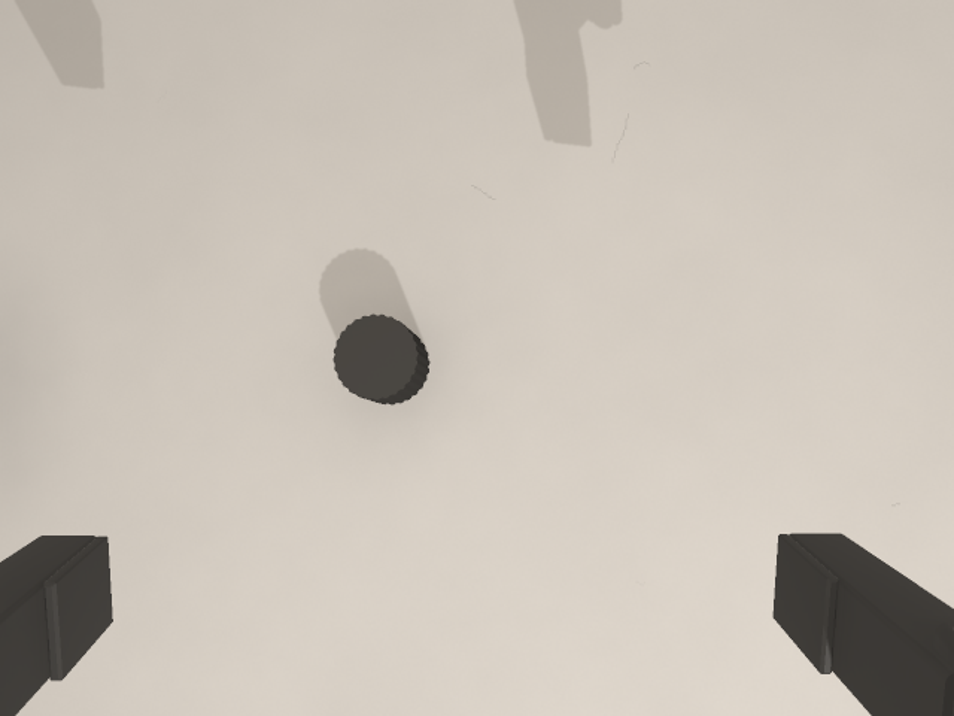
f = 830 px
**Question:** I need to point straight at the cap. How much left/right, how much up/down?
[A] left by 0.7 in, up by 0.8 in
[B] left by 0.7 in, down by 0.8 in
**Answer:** A

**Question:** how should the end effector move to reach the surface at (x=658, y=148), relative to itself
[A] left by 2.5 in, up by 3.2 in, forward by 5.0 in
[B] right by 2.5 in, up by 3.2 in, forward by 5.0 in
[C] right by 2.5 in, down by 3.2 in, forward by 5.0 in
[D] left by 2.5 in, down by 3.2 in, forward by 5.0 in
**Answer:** B

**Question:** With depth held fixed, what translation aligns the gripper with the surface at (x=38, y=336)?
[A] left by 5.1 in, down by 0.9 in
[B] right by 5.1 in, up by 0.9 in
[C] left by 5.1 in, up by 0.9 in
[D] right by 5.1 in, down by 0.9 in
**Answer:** C

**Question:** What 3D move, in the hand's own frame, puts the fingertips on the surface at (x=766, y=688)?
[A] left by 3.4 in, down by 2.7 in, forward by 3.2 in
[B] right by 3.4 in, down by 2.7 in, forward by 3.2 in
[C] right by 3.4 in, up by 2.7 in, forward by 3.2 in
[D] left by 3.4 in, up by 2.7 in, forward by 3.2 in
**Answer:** B

